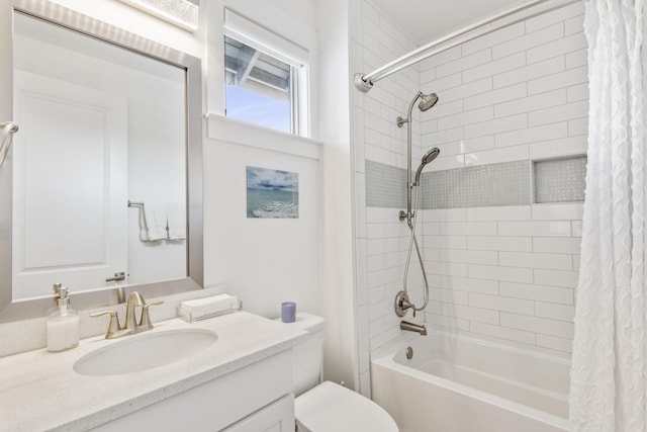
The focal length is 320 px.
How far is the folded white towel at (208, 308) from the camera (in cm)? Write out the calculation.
Edges: (177, 313), (239, 301)
Actual size ~ 25.3 cm
Size in pixels = sqrt((239 - 177)**2 + (313 - 301)**2) = 63 px
Depth = focal length * actual size / size in pixels = 320 * 25.3 / 63 = 128.5 cm
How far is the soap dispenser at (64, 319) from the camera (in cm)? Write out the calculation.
Edges: (62, 286), (61, 351)
Actual size ~ 19.9 cm
Size in pixels = sqrt((62 - 61)**2 + (351 - 286)**2) = 65 px
Depth = focal length * actual size / size in pixels = 320 * 19.9 / 65 = 98.0 cm
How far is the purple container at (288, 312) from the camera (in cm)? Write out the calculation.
Edges: (288, 301), (288, 323)
Actual size ~ 10.6 cm
Size in pixels = 323 - 301 = 22 px
Depth = focal length * actual size / size in pixels = 320 * 10.6 / 22 = 154.2 cm
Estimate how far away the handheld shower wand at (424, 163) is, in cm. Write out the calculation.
Edges: (436, 147), (413, 185)
Actual size ~ 30.7 cm
Size in pixels = sqrt((436 - 413)**2 + (185 - 147)**2) = 44 px
Depth = focal length * actual size / size in pixels = 320 * 30.7 / 44 = 223.3 cm
